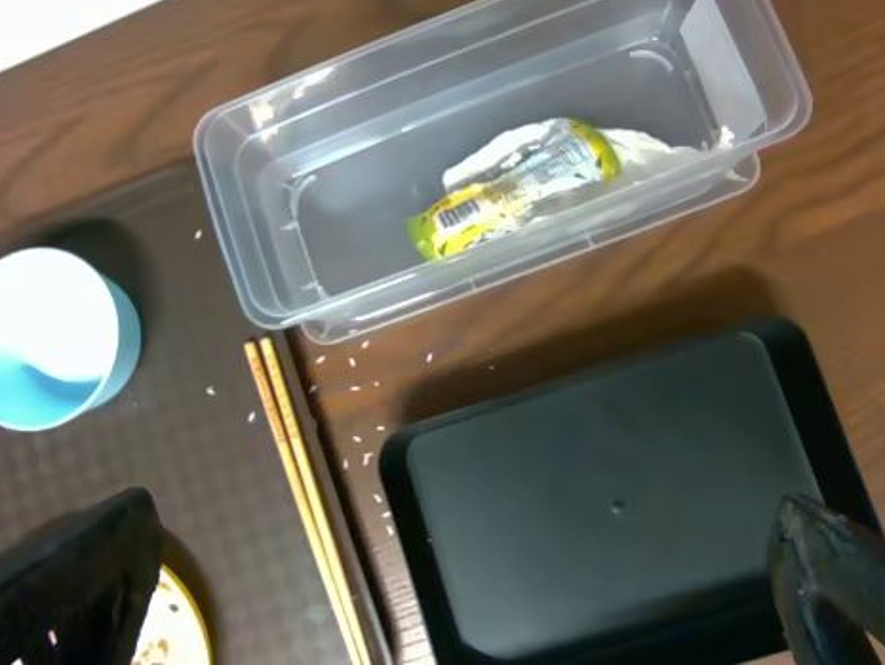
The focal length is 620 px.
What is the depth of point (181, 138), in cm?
45.7
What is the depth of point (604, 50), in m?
0.423
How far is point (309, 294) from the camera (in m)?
0.425
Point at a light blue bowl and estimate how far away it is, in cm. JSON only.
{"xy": [46, 332], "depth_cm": 44.4}
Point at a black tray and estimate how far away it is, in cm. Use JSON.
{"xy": [172, 439], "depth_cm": 43.3}
